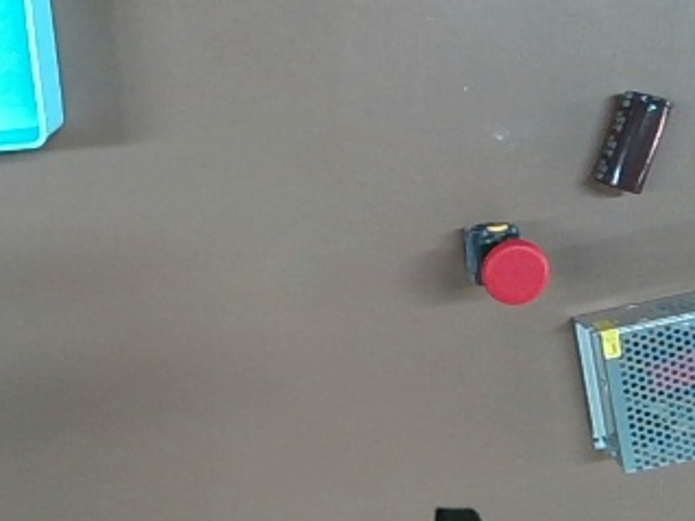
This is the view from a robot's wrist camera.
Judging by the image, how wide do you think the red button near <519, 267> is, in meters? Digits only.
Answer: 0.037
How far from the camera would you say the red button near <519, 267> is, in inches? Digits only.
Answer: 19.3
